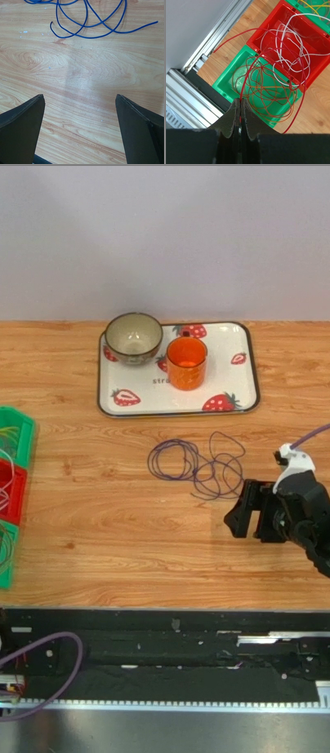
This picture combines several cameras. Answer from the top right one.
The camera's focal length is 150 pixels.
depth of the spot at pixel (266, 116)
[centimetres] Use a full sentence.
The estimated depth of the spot at pixel (266, 116) from the camera is 37.8 centimetres.
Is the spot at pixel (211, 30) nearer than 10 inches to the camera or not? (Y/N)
N.
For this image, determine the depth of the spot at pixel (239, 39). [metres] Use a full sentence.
The range from the camera to the spot at pixel (239, 39) is 0.399 metres.
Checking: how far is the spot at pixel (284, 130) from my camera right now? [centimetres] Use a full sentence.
The spot at pixel (284, 130) is at a depth of 40.5 centimetres.
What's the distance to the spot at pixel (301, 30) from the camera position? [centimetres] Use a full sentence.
From where the picture was taken, the spot at pixel (301, 30) is about 35.4 centimetres away.
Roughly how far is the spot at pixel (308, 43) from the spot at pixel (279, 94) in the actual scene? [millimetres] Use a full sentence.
The vector from the spot at pixel (308, 43) to the spot at pixel (279, 94) has a length of 152 millimetres.
